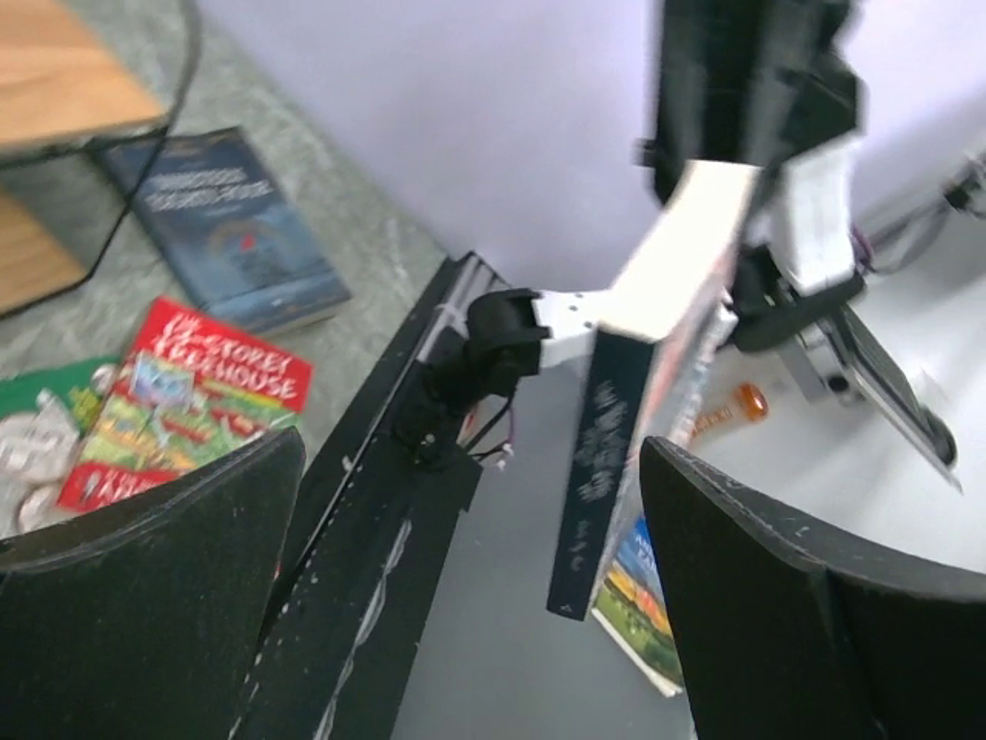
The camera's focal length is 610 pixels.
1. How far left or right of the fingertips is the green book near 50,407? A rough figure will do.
left by 10 in
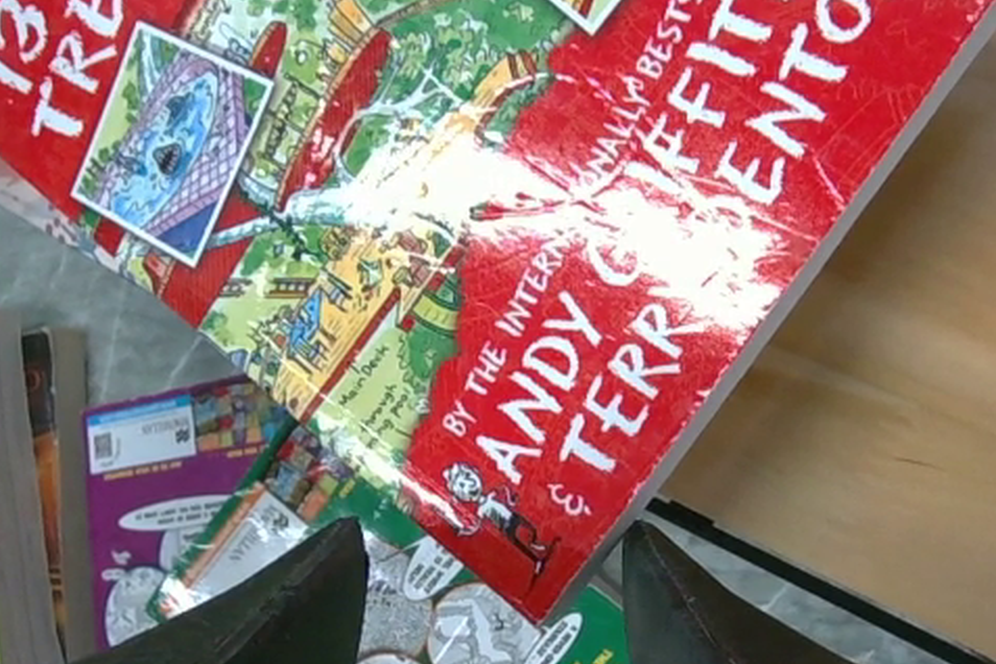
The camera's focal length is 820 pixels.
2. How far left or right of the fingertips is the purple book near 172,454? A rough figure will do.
left by 6 in
